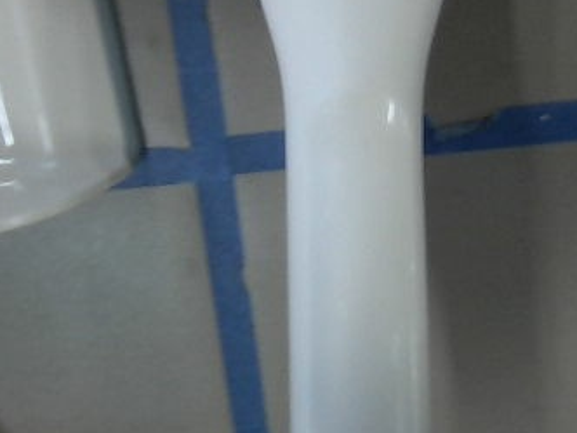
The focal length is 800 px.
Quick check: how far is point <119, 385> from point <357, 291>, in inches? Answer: about 4.4 in
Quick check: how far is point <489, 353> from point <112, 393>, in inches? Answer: about 4.0 in
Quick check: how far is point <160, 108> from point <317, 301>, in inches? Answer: about 3.4 in
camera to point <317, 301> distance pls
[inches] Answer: about 5.1 in
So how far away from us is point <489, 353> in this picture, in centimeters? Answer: about 20.9 cm
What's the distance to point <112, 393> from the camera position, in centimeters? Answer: about 22.0 cm
